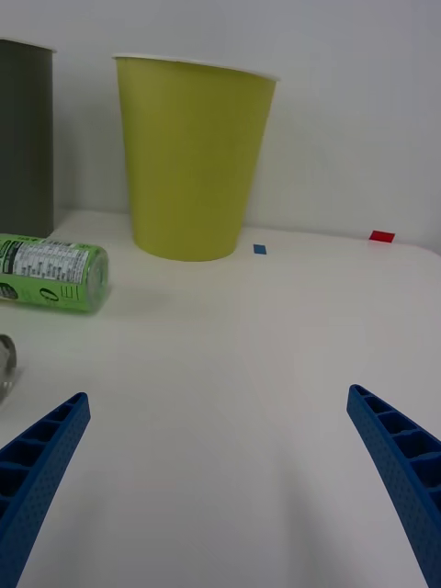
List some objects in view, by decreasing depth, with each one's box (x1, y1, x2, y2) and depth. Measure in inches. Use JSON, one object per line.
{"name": "red square sticker", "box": [369, 231, 395, 243], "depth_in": 26.1}
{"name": "blue square sticker", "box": [254, 244, 266, 254], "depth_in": 21.9}
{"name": "yellow paper cup", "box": [114, 54, 277, 261], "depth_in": 15.6}
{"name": "dark gray cup", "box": [0, 39, 53, 237], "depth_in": 15.3}
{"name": "green bottle", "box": [0, 234, 108, 312], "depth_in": 12.5}

